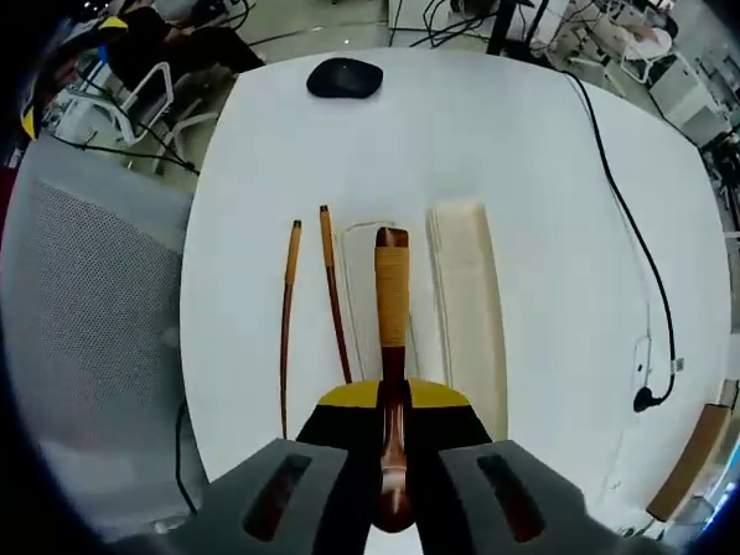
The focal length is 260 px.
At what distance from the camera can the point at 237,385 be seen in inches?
9.42

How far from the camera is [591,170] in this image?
0.755 ft

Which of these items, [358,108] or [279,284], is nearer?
[279,284]

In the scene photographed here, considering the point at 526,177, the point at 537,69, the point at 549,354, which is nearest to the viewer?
the point at 549,354

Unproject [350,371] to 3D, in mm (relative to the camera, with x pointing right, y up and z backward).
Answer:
(-19, -86, -230)

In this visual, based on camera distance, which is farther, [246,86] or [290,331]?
[246,86]

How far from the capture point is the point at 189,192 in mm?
275

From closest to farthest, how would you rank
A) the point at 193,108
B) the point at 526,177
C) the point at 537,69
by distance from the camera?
the point at 526,177 < the point at 537,69 < the point at 193,108

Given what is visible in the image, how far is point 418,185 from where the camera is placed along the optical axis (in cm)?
24.7

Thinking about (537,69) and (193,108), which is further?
(193,108)

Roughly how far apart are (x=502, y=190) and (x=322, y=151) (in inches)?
7.85

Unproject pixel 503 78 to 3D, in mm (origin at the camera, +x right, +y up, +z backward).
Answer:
(189, 286, -260)

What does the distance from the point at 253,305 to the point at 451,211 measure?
8.60 inches

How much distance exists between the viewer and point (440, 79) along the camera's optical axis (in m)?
0.266

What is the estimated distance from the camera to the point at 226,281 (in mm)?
255

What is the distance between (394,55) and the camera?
11.03 inches

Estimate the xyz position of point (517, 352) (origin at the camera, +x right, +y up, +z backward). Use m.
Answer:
(0.140, -0.075, -0.217)

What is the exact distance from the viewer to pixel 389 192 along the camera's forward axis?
24.9cm

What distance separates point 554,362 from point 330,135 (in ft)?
1.142

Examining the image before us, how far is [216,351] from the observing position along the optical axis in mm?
246

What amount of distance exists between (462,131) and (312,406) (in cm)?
33.4

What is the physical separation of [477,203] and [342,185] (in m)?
0.138

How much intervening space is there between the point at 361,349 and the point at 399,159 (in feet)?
0.638
